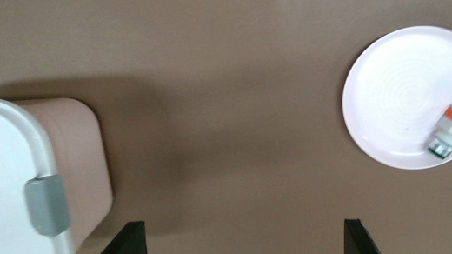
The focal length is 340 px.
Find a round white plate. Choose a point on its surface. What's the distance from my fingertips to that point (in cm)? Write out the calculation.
Where the fingertips would meet: pixel (245, 226), depth ≈ 16.4 cm
Round white plate: pixel (418, 71), depth ≈ 42.9 cm
Ahead = object depth - fingertip depth = 42.9 - 16.4 = 26.5 cm
Right of the fingertips ≈ 20.5 cm
Down from the fingertips ≈ -10.1 cm
Total distance = sqrt(ahead^2 + right^2 + down^2) = sqrt(26.5^2 + 20.5^2 + (-10.1)^2) = 35.0 cm
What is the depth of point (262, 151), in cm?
47.8
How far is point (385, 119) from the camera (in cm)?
44.6
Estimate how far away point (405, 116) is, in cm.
44.3
